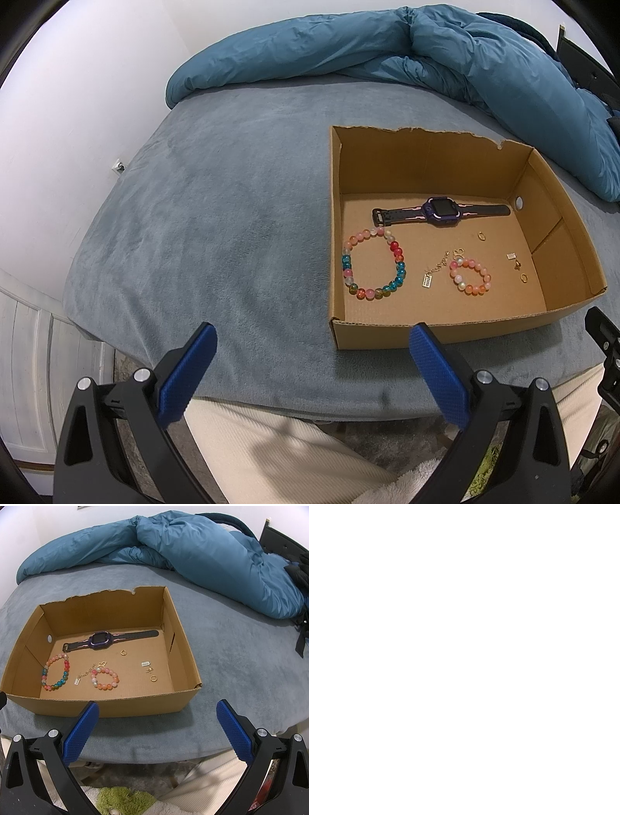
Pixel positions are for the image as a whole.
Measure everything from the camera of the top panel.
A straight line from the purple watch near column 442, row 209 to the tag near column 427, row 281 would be 10.4 cm long.
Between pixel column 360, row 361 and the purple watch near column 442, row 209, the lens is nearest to pixel column 360, row 361.
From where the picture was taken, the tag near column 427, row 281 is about 24.8 cm away.
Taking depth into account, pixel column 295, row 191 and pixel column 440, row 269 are 22.6 cm apart.
